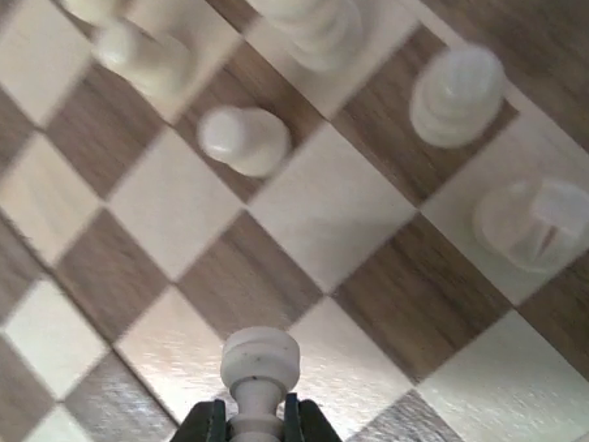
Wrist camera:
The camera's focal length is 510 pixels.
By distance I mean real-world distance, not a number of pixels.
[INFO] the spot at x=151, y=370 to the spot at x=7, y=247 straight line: 6.1 cm
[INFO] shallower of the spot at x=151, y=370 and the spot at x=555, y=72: the spot at x=555, y=72
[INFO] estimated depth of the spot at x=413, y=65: 12.1 cm
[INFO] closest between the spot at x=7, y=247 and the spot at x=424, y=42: the spot at x=424, y=42
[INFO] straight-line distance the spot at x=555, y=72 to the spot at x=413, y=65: 2.9 cm
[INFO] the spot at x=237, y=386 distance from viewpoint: 9.3 cm
